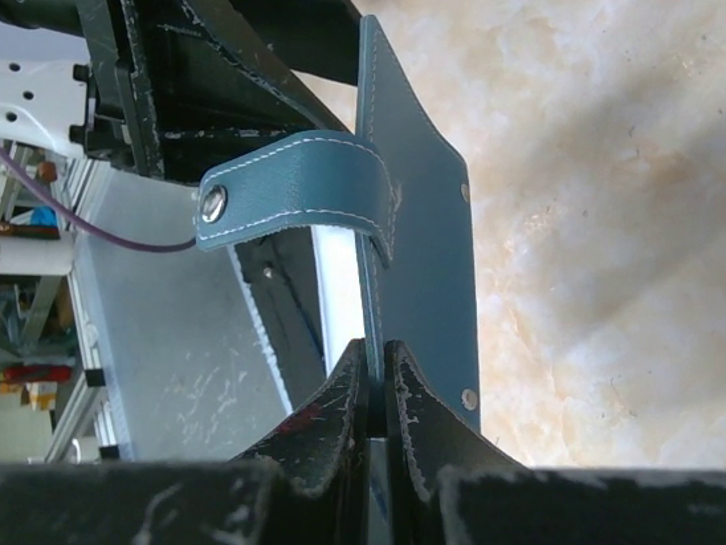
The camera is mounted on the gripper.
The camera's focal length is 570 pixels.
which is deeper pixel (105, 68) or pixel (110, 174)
pixel (110, 174)
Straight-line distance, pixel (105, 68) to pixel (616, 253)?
23.7 cm
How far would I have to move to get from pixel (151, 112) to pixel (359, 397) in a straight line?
13.0 cm
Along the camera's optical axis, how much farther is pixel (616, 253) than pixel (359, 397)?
17.4 cm
